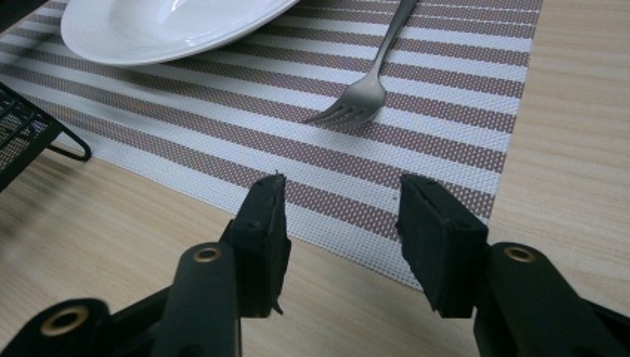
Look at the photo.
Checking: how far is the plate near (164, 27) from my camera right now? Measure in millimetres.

249 millimetres

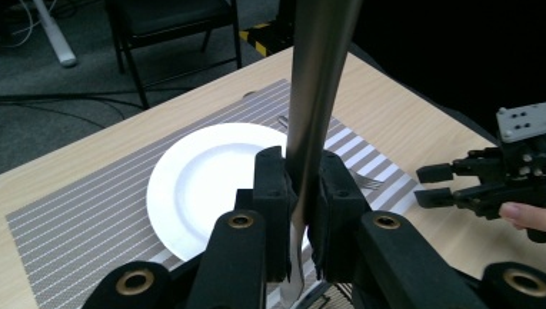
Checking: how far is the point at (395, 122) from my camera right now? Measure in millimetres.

521 millimetres

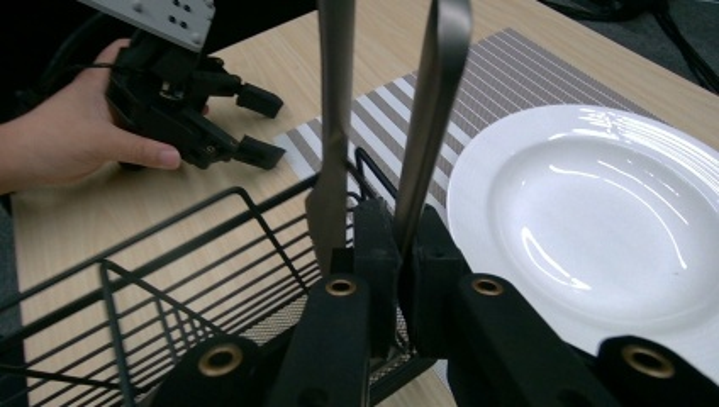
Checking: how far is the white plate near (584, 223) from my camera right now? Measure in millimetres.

271 millimetres

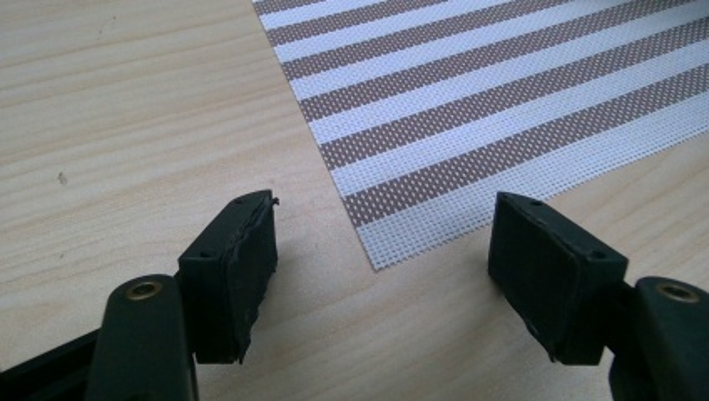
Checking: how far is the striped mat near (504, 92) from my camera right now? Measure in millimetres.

141 millimetres

